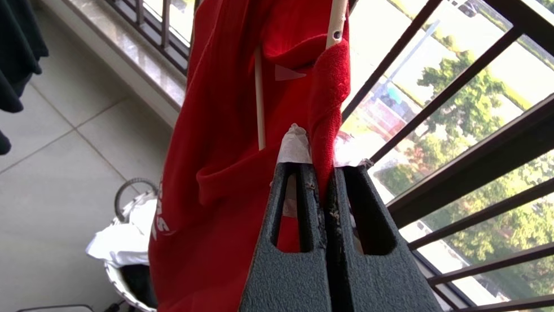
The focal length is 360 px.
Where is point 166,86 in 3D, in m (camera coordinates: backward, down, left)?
(-1.233, -0.234, 0.372)

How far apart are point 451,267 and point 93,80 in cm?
140.0

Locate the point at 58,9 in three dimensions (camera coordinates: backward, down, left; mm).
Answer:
(-1464, -582, 867)

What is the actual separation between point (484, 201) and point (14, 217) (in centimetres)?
133.5

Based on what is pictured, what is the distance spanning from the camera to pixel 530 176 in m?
0.637

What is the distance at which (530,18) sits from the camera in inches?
18.50

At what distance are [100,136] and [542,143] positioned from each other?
1.318 meters

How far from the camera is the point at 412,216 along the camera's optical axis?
2.823 feet

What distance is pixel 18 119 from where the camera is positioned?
1335mm

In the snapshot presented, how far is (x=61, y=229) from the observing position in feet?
3.884

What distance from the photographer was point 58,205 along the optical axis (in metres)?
1.217

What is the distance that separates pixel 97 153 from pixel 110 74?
14.05 inches

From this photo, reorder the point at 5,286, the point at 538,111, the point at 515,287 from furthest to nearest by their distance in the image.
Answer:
the point at 5,286
the point at 515,287
the point at 538,111

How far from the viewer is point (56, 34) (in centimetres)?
153.5

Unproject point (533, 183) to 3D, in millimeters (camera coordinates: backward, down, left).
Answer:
(-635, 47, -449)

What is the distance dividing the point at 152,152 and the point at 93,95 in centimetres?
34.3

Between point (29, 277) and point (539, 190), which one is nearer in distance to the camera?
point (539, 190)

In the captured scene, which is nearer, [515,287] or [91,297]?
[515,287]

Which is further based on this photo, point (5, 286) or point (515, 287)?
point (5, 286)

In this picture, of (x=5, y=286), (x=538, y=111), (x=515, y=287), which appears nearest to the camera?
(x=538, y=111)

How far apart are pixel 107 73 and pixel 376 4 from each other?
1.160 meters

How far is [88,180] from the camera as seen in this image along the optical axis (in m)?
1.268

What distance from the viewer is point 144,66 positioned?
4.125 ft
